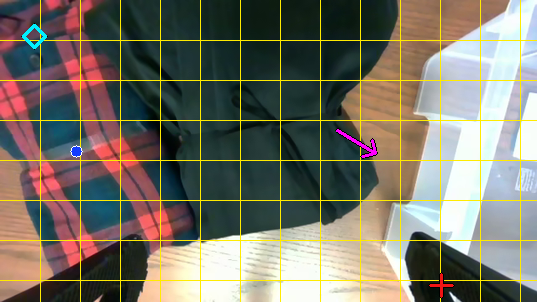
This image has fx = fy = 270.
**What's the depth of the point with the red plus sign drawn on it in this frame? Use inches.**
Roughly 2.8 inches.

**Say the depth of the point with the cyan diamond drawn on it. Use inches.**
9.9 inches or so.

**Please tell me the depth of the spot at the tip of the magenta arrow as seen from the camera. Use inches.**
That's 12.0 inches.

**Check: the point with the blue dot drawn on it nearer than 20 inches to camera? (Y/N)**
Y

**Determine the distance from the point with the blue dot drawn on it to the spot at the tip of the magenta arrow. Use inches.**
The distance is about 12.0 inches.

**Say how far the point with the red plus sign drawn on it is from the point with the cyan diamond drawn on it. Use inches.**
Close to 13.8 inches.

